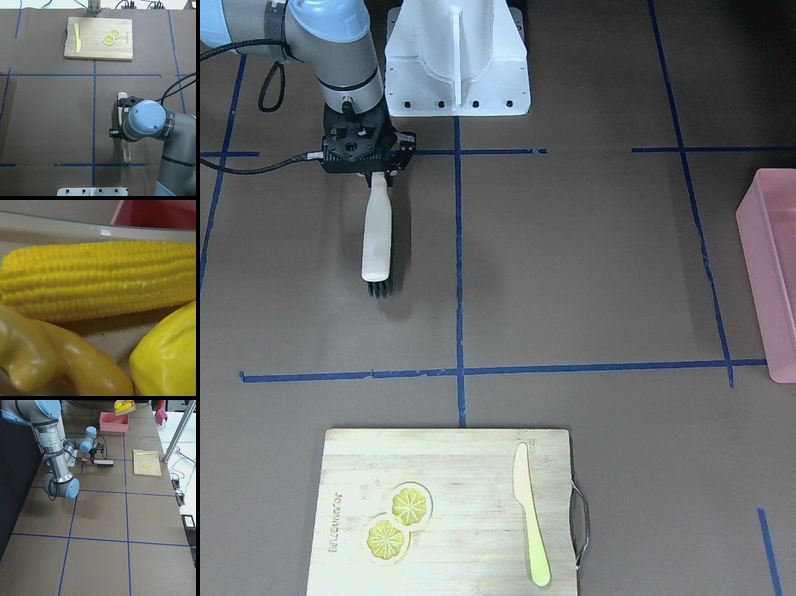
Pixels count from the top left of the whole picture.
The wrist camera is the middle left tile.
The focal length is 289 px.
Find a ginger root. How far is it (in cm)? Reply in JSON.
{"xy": [30, 350], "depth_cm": 14.4}
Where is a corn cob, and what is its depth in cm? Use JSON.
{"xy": [117, 278], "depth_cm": 17.3}
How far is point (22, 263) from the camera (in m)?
0.167
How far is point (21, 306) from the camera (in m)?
0.165
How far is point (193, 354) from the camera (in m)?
0.157
